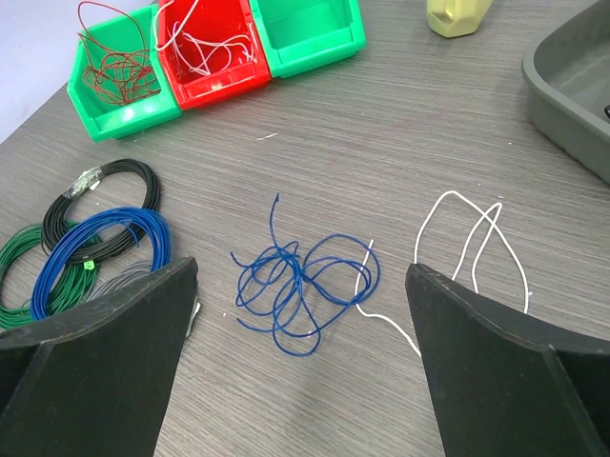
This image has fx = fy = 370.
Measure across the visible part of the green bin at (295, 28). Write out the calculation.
Actual size ~ 11.8 cm
Edge pixels: (261, 40), (360, 15)
Size in the image = sqrt((360 - 261)**2 + (40 - 15)**2) = 102 px
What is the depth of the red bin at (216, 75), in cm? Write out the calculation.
Actual size ~ 11.9 cm
Edge pixels: (160, 59), (256, 31)
Size in the image = sqrt((256 - 160)**2 + (59 - 31)**2) = 100 px
Depth = focal length * actual size / size in the image = 370 * 11.9 / 100 = 44.0 cm
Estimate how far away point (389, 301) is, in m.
0.302
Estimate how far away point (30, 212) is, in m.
0.467
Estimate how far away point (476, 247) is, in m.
0.309
